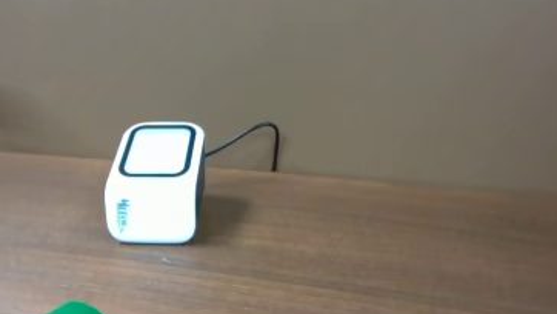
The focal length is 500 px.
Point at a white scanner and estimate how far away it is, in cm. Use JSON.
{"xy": [154, 190], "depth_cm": 47.6}
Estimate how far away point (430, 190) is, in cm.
59.2
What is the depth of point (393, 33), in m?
0.546
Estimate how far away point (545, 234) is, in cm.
49.6
